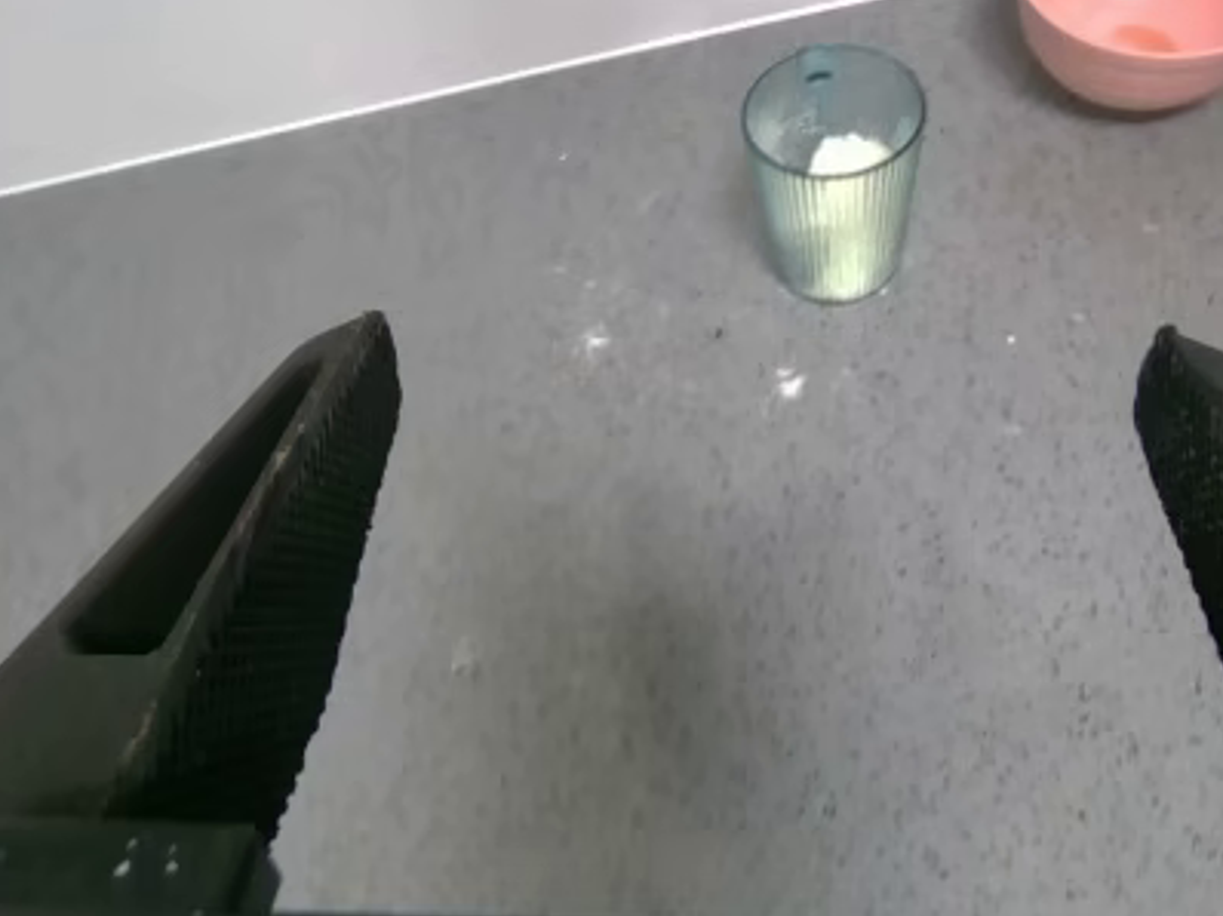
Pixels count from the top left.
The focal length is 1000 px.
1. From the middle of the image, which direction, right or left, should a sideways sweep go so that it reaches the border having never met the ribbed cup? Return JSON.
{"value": "left"}
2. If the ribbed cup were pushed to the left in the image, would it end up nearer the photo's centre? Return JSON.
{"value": "yes"}
